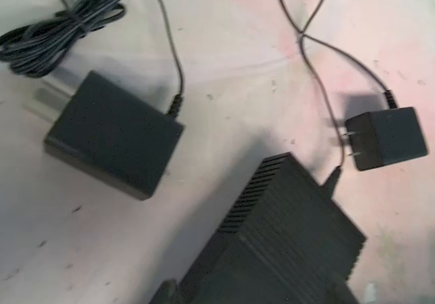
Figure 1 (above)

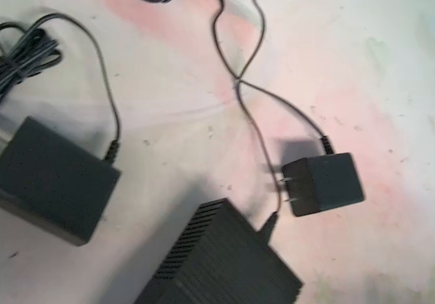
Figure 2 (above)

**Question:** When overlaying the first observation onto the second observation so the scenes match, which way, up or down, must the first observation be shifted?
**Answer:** down

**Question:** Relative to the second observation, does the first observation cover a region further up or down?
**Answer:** down

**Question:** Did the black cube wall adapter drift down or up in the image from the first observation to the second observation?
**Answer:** down

